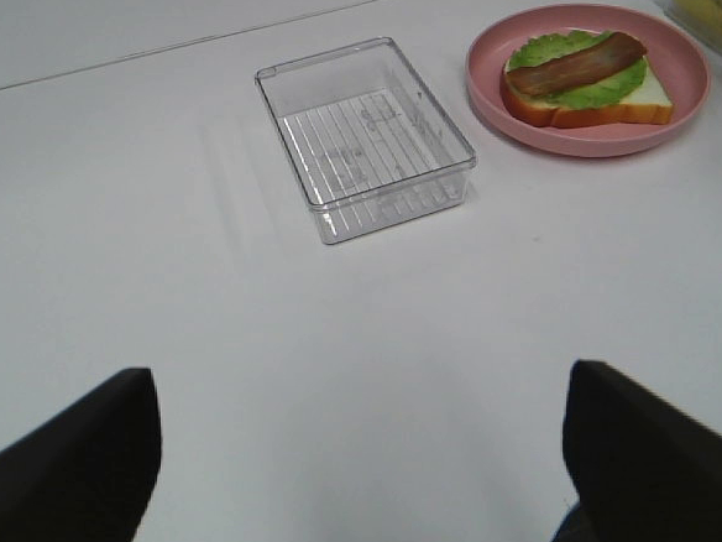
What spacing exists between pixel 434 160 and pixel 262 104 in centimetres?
18.5

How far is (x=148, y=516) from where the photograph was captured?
355 millimetres

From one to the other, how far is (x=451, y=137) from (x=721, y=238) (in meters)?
0.211

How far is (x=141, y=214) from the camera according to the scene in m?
0.507

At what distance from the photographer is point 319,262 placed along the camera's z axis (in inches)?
18.23

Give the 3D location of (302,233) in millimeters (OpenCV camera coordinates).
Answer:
(-47, -30, 483)

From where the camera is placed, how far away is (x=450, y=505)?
0.347 metres

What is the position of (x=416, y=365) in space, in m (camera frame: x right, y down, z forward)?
(0.036, 0.062, 0.403)

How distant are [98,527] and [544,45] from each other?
22.86 inches

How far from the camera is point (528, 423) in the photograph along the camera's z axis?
374 mm

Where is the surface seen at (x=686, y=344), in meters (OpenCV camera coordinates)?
(0.210, 0.047, 0.400)

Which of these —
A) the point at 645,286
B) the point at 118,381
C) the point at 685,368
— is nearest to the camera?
the point at 118,381

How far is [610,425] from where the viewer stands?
0.103m

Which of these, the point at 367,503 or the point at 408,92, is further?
the point at 408,92

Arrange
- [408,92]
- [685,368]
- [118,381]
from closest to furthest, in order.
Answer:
[118,381]
[685,368]
[408,92]

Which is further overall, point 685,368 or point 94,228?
point 94,228

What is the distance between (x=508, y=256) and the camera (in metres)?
0.454

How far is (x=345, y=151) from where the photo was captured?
54.0 centimetres

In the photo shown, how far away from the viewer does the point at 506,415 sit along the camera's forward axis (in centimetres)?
37.8

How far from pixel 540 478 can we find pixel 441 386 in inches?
3.04

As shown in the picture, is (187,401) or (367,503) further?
(187,401)

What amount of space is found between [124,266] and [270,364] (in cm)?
15.2

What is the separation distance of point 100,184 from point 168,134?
3.16 inches
